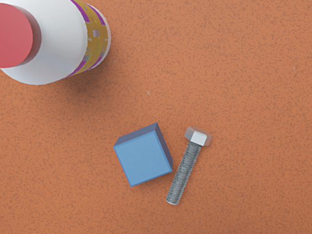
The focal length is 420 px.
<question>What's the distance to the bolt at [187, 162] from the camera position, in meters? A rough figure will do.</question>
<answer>0.34 meters</answer>
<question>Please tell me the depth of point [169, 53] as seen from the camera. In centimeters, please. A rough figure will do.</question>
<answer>34 centimeters</answer>
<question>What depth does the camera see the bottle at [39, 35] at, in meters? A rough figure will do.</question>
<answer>0.21 meters</answer>
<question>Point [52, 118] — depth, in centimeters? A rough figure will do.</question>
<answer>36 centimeters</answer>
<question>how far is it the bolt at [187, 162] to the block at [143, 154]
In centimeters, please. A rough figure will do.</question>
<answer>4 centimeters</answer>
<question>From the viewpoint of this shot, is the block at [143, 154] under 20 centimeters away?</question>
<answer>no</answer>
